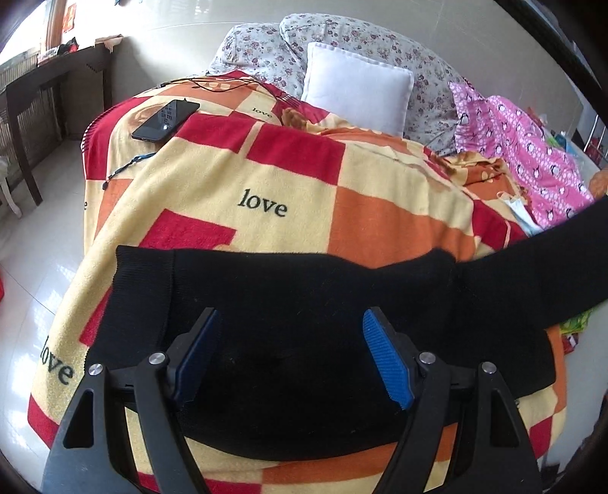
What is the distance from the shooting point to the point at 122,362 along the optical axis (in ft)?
0.35

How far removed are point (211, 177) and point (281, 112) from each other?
0.47m

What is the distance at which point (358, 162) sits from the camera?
0.943ft

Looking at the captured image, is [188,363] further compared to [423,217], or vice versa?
[423,217]

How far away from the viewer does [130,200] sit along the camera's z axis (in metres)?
0.20

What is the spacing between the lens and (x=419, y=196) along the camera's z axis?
0.947 feet

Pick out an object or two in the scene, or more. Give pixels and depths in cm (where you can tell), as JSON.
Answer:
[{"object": "white cushion", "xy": [357, 87], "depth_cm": 61.3}, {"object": "black phone", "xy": [167, 119], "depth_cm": 36.3}, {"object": "dark desk", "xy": [56, 68]}, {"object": "face mask", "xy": [516, 209]}]

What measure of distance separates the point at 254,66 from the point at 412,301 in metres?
0.95

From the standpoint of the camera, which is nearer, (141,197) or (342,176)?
(141,197)

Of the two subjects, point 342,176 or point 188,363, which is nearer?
point 188,363

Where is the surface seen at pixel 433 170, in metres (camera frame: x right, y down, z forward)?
(0.321, -0.178, 0.441)

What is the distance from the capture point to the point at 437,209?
0.29 metres

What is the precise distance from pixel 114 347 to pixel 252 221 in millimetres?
174

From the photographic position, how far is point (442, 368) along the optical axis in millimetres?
62

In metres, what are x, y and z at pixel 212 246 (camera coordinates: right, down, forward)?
(-0.073, -0.002, 0.209)

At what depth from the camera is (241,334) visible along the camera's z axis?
136mm

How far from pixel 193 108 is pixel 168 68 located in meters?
1.09

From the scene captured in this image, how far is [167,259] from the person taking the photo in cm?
15.3
